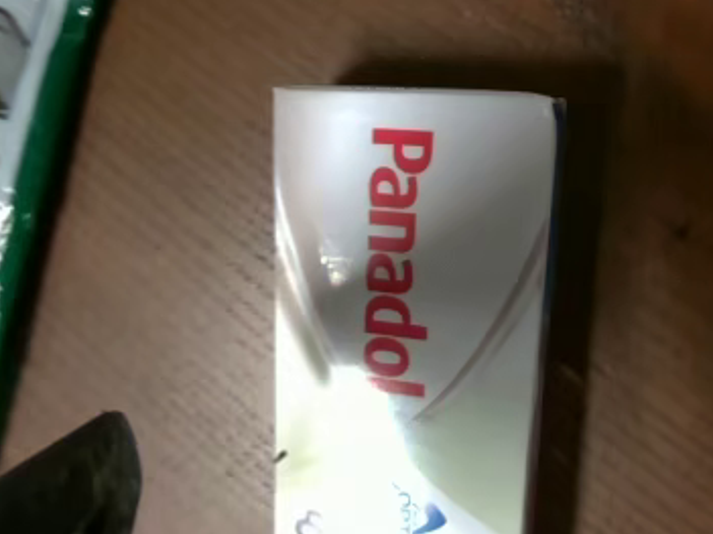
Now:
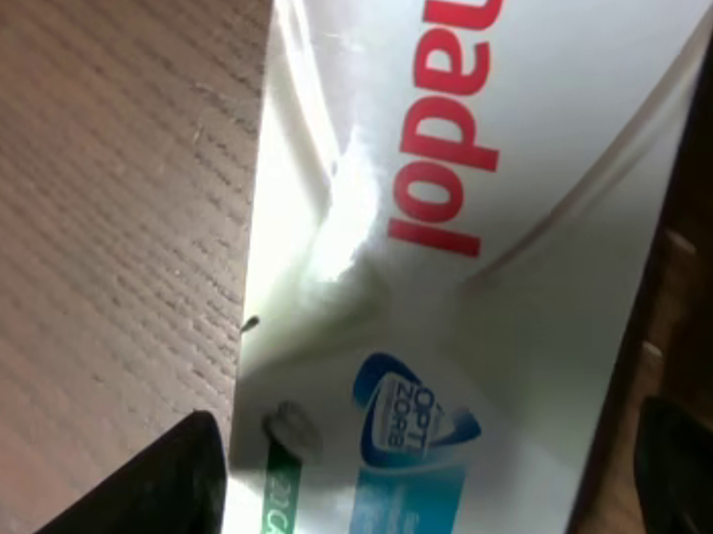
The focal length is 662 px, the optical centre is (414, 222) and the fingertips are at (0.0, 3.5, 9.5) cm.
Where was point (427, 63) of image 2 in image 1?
[375, 275]
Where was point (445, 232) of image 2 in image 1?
[401, 382]
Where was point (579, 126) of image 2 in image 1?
[472, 310]
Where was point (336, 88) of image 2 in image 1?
[320, 294]
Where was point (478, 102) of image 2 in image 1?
[409, 297]
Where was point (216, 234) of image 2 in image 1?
[242, 367]
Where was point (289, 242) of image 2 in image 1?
[301, 397]
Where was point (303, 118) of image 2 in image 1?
[302, 315]
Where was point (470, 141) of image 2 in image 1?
[408, 321]
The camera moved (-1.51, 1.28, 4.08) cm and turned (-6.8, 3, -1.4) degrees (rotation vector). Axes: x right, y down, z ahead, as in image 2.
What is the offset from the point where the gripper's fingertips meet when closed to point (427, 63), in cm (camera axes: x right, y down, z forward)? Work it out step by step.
Match in image 1: (375, 275)
Lens distortion: small
Corrected for the turn = (375, 275) rotated by (6.8, -3, 1.4) degrees = (340, 195)
Shift in y = 195 - 63 = 132 px
Pixels from centre = 195 - 222 = -27 px
Depth = (focal length * move down - pixels from centre * move ahead) / shift = (662 * 1.28 - (-27) * 4.08) / 132 = (847.36 - (-110.16)) / 132 = 957.52 / 132 = 7.3 cm
Right of the camera = (x - centre x) * depth / focal length = (427 - 414) * 7.3 / 662 = 0.1 cm
Down from the camera = (y - centre y) * depth / focal length = (63 - 222) * 7.3 / 662 = -1.8 cm
Offset = (right, down, depth) - fingertips = (0.1, -1.8, 7.3) - (0.0, 3.5, 9.5) = (0.1, -5.3, -2.2) cm
If I closed now, would that point be between the fingertips? no
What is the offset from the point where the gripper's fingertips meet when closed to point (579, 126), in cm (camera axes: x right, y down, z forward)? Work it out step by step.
Match in image 1: (472, 310)
Lens distortion: small
Corrected for the turn = (472, 310) rotated by (6.8, -3, 1.4) degrees = (436, 232)
Shift in x = 436 - 579 = -143 px
Pixels from centre = 436 - 414 = 22 px
Depth = (focal length * move right - pixels from centre * move ahead) / shift = (662 * (-1.51) - 22 * 4.08) / (-143) = (-999.62 - 89.76) / (-143) = -1089.38 / (-143) = 7.6 cm
Right of the camera = (x - centre x) * depth / focal length = (579 - 414) * 7.6 / 662 = 1.9 cm
Down from the camera = (y - centre y) * depth / focal length = (126 - 222) * 7.6 / 662 = -1.1 cm
Offset = (right, down, depth) - fingertips = (1.9, -1.1, 7.6) - (0.0, 3.5, 9.5) = (1.9, -4.6, -1.9) cm
If I closed now, would that point be between the fingertips? no
